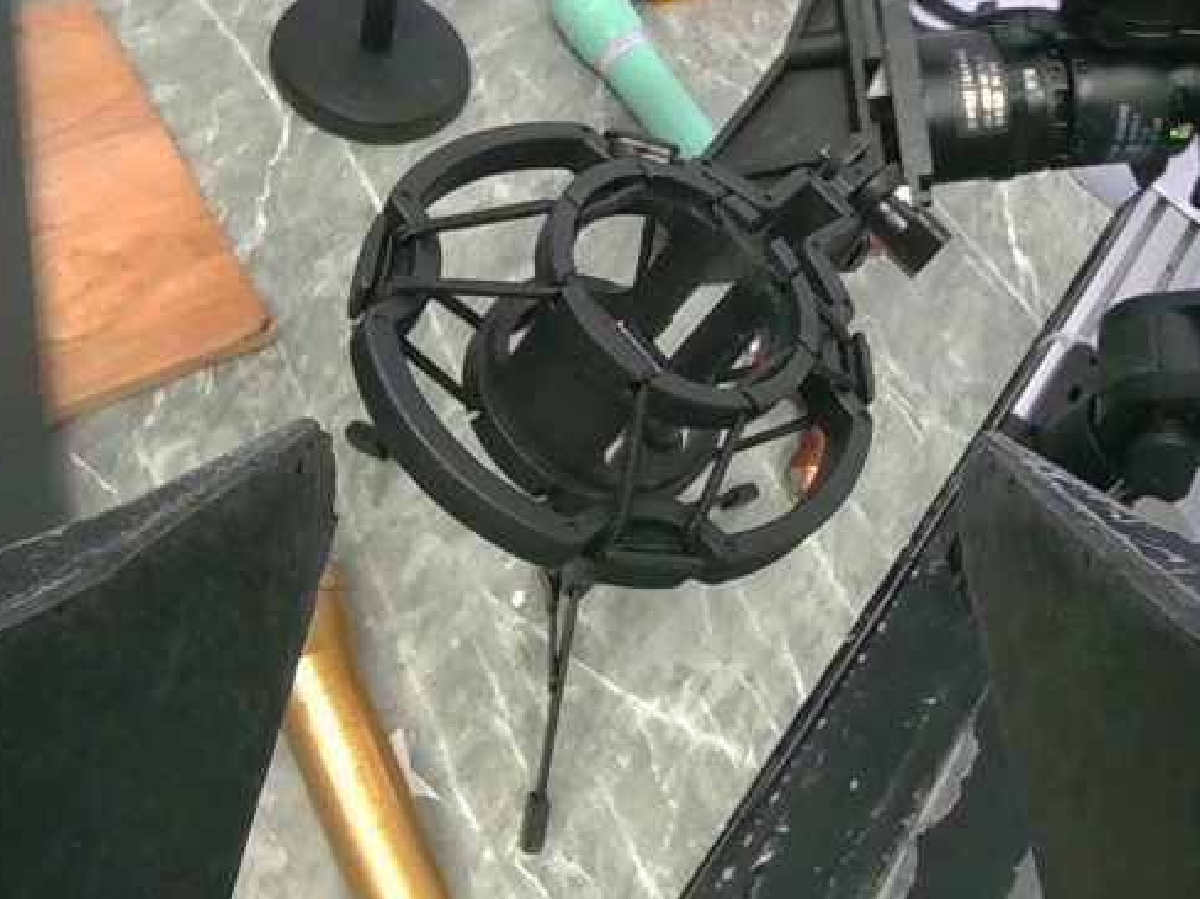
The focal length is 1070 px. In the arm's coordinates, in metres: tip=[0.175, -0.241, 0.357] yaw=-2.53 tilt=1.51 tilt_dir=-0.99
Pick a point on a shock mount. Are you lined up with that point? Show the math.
Shock mount: at (609, 353)
Spot straight below the gripper: (382, 828)
Offset right in the image: about -0.005 m (as if seen from straight overhead; perspective puts the point's pixel right of the landing spot)
Offset up in the image: about 0.017 m
Image right, in the arm's axes = (cos(yaw), sin(yaw)) = (cos(-2.53), sin(-2.53)) = (-0.819, -0.574)
Image up, in the arm's axes = (-sin(yaw), cos(yaw)) = (0.574, -0.819)
Move = offset right * image right + offset up * image up = -0.005 * (-0.819, -0.574) + 0.017 * (0.574, -0.819) = (0.014, -0.011) m
Goal = tip + move = (0.175, -0.241) + (0.014, -0.011) = (0.189, -0.252) m
Distance to move = sqrt(0.014^2 + (-0.011)^2) = 0.018 m
Lined up (within 0.02 m)? 0.018 < 0.02, so yes
